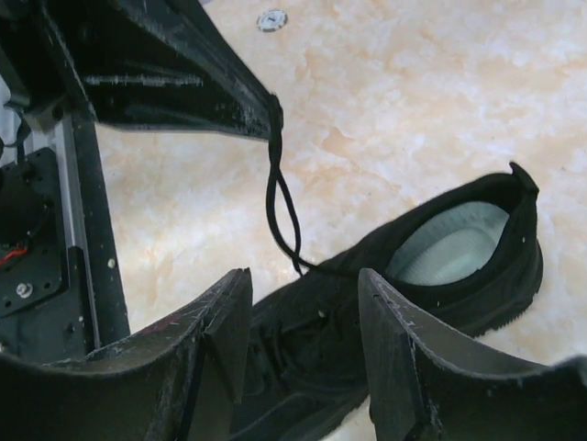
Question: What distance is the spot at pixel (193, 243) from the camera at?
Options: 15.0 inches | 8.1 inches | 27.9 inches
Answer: 15.0 inches

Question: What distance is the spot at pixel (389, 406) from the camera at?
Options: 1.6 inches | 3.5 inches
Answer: 3.5 inches

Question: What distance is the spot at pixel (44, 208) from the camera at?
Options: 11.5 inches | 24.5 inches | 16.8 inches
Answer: 16.8 inches

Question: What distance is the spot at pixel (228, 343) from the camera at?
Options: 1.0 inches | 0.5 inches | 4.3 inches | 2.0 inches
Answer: 4.3 inches

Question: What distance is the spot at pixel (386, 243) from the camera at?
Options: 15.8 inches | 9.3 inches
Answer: 9.3 inches

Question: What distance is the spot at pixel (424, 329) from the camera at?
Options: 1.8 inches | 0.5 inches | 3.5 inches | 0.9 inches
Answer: 3.5 inches

